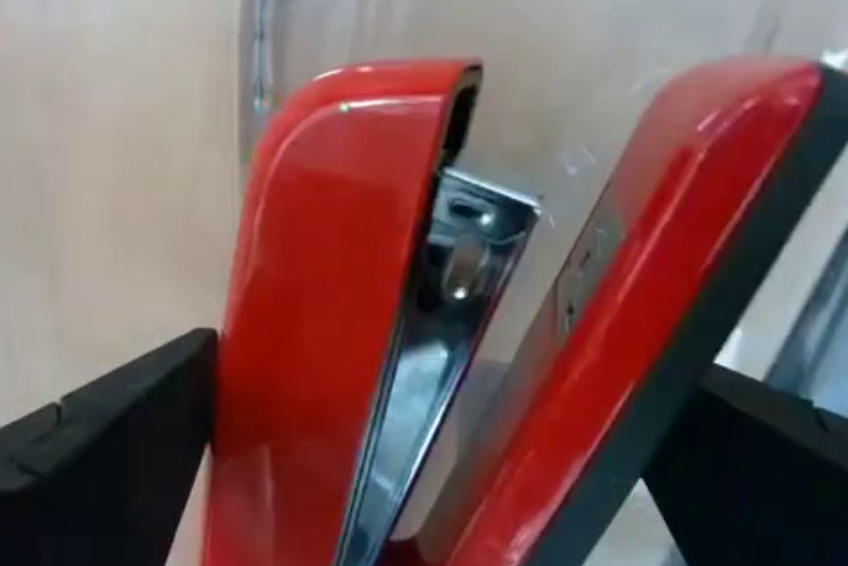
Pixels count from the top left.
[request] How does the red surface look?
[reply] Smooth and glossy
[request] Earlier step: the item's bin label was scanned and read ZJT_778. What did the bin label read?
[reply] The bin label read ZJT_778.
[request] Which way is the red stapler at (355, 274) from the fingertips, left or right, and how far? A rough figure will do.
[reply] 10 millimetres left
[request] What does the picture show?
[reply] An open red stapler sits between two black gripper fingers, above a pale surface with some clear, shiny material on it.
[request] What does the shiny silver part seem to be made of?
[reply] It seems to be made of metal.
